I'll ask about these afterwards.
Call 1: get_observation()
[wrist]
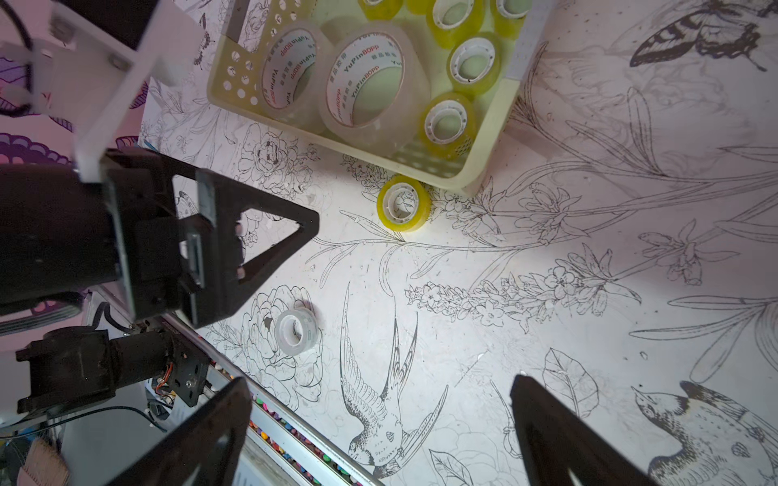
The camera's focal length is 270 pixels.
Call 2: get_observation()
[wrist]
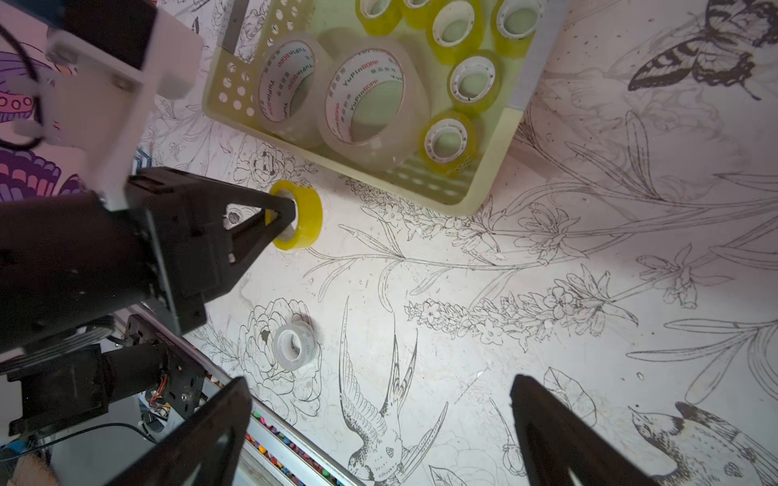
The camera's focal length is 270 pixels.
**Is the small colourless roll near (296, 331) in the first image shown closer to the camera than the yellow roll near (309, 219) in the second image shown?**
no

